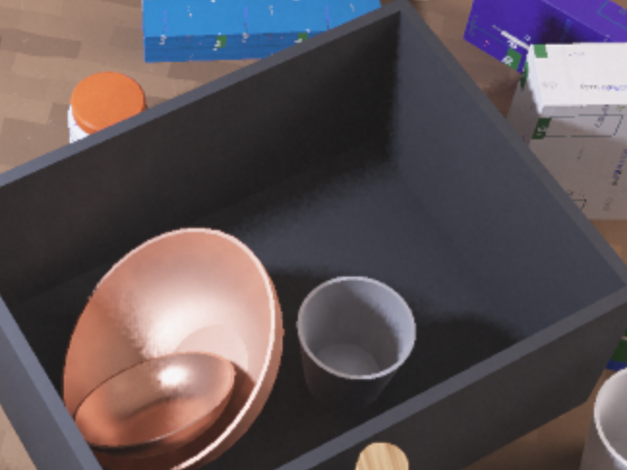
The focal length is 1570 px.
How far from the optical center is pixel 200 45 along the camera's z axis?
1.372 m

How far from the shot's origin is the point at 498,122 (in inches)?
45.99

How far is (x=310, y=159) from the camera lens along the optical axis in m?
1.324

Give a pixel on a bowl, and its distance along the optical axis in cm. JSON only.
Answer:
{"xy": [155, 405], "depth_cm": 118.1}

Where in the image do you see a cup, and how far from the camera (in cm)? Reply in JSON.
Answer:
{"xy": [353, 341], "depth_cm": 124.0}

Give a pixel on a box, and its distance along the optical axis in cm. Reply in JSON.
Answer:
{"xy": [242, 24], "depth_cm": 137.0}

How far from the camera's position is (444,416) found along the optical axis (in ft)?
3.522

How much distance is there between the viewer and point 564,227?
1.142 m

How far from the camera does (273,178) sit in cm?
131.4

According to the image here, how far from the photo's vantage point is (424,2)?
1.450 metres

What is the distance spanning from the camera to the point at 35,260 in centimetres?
120.1
